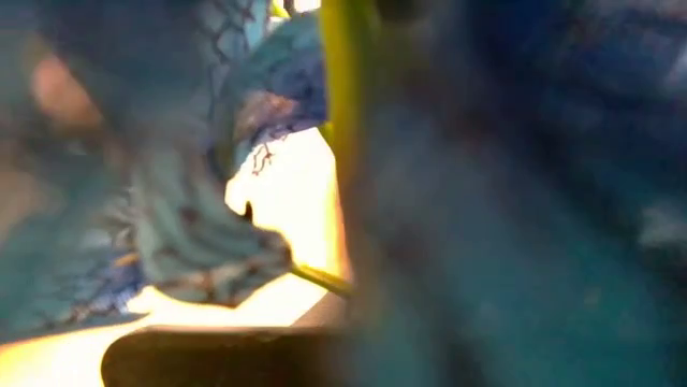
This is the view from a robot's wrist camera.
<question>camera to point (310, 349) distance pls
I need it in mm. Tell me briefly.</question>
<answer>Point (310, 349) is at a depth of 36 mm.</answer>
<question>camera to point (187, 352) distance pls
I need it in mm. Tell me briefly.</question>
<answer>Point (187, 352) is at a depth of 36 mm.</answer>
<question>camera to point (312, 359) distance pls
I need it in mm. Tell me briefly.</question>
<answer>Point (312, 359) is at a depth of 36 mm.</answer>
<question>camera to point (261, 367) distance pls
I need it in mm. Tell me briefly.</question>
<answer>Point (261, 367) is at a depth of 36 mm.</answer>
